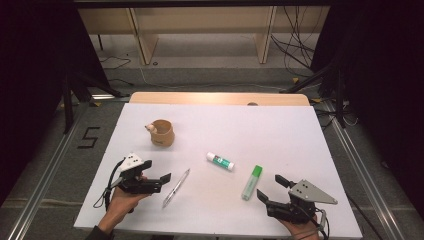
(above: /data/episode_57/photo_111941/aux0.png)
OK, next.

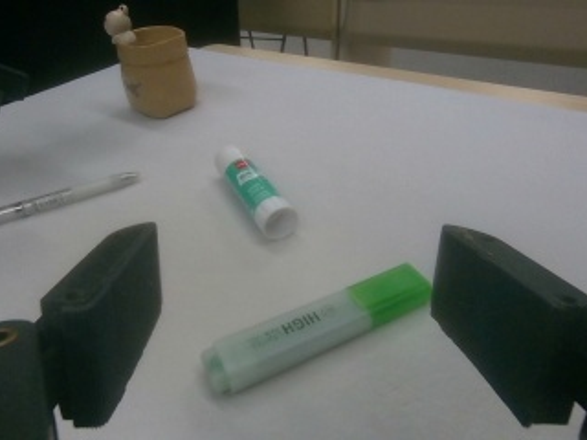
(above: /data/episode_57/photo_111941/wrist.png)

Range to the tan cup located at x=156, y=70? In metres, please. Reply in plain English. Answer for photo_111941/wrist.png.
Maybe 0.393 m.
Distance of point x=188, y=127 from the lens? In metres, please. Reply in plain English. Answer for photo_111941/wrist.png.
Approximately 0.406 m.
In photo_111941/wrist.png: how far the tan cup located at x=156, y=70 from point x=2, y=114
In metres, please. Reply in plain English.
My estimate is 0.225 m.
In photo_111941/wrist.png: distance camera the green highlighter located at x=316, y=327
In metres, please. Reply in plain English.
About 0.191 m from the camera.
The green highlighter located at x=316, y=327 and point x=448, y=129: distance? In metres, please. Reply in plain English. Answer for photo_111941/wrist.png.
Close to 0.267 m.
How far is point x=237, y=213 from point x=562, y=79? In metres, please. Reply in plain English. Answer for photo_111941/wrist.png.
That's roughly 1.822 m.
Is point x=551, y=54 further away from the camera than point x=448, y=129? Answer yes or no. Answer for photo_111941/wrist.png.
Yes
